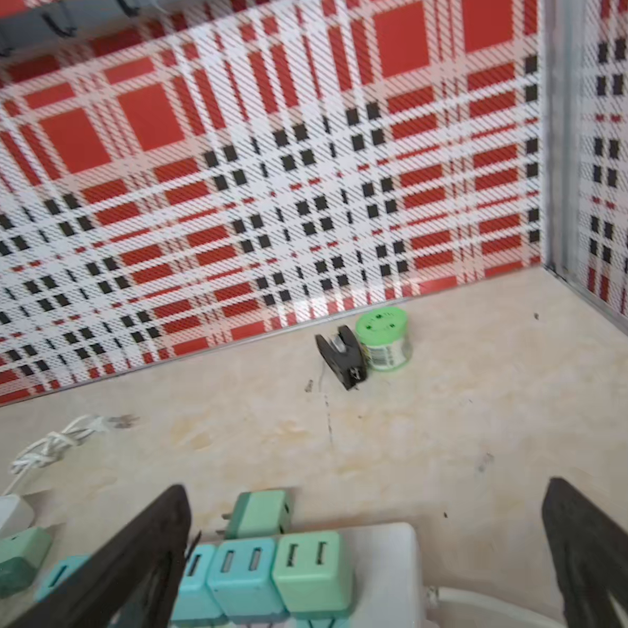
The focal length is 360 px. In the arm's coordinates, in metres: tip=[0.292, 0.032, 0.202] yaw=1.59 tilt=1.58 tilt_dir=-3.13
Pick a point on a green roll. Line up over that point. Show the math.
Green roll: at (383, 339)
Where the gripper would land: below the picture
Error right in the picture: about -0.003 m
Error up in the picture: about 0.305 m
Picture right, in the arm's axes = (cos(yaw), sin(yaw)) = (cos(1.59), sin(1.59)) = (-0.019, 1.000)
Picture up, in the arm's axes = (-sin(yaw), cos(yaw)) = (-1.000, -0.019)
Move = error right * picture right + error up * picture up = -0.003 * (-0.019, 1.000) + 0.305 * (-1.000, -0.019) = (-0.305, -0.009) m
Goal = tip + move = (0.292, 0.032) + (-0.305, -0.009) = (-0.013, 0.023) m
Distance to move = sqrt((-0.305)^2 + (-0.009)^2) = 0.305 m
Lined up already (within 0.02 m)? 0.305 >= 0.02, so no
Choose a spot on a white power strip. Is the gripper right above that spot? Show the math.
White power strip: at (389, 570)
Where the gripper would land: below the picture
Error right in the picture: about -0.021 m
Error up in the picture: about 0.074 m
Picture right, in the arm's axes = (cos(yaw), sin(yaw)) = (cos(1.59), sin(1.59)) = (-0.019, 1.000)
Picture up, in the arm's axes = (-sin(yaw), cos(yaw)) = (-1.000, -0.019)
Move = error right * picture right + error up * picture up = -0.021 * (-0.019, 1.000) + 0.074 * (-1.000, -0.019) = (-0.074, -0.022) m
Goal = tip + move = (0.292, 0.032) + (-0.074, -0.022) = (0.218, 0.010) m
Distance to move = sqrt((-0.074)^2 + (-0.022)^2) = 0.077 m
Lined up (within 0.02 m)? 0.077 >= 0.02, so no
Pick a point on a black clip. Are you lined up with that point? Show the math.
Black clip: at (342, 358)
Where the gripper would land: below the picture
Error right in the picture: about -0.059 m
Error up in the picture: about 0.313 m
Picture right, in the arm's axes = (cos(yaw), sin(yaw)) = (cos(1.59), sin(1.59)) = (-0.019, 1.000)
Picture up, in the arm's axes = (-sin(yaw), cos(yaw)) = (-1.000, -0.019)
Move = error right * picture right + error up * picture up = -0.059 * (-0.019, 1.000) + 0.313 * (-1.000, -0.019) = (-0.312, -0.065) m
Goal = tip + move = (0.292, 0.032) + (-0.312, -0.065) = (-0.020, -0.033) m
Distance to move = sqrt((-0.312)^2 + (-0.065)^2) = 0.319 m
Lined up (within 0.02 m)? 0.319 >= 0.02, so no
